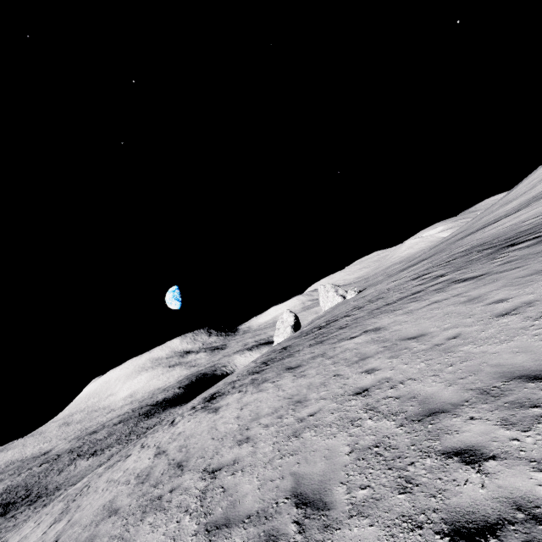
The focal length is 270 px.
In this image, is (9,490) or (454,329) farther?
(9,490)

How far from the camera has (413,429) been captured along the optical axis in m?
4.55

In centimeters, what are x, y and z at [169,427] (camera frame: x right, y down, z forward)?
(-605, 934, 1620)

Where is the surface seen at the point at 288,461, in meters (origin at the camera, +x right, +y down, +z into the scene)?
(0.36, 3.90, 5.55)

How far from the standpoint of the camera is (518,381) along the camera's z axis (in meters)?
4.37

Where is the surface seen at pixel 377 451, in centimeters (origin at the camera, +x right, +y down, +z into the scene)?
(176, 300, 449)

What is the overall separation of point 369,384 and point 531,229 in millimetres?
16030

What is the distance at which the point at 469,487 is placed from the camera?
315 centimetres

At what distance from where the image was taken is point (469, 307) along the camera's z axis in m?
8.30

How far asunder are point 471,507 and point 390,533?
92 centimetres

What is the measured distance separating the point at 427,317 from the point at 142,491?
10.6 metres

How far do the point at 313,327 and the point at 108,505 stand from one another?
19.1m

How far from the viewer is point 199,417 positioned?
13164 mm

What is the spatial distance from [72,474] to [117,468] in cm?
7568

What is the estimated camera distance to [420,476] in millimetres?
3621

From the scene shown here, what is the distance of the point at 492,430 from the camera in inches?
147

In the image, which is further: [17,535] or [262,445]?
[17,535]

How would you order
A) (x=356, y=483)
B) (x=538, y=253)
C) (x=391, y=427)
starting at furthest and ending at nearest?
(x=538, y=253), (x=391, y=427), (x=356, y=483)

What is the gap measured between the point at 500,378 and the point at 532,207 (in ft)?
99.0

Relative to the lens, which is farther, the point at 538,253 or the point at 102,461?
the point at 102,461

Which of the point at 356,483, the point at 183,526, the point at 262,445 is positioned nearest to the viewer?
the point at 356,483

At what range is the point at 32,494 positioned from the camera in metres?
62.5

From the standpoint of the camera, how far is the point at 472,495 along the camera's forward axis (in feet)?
9.98
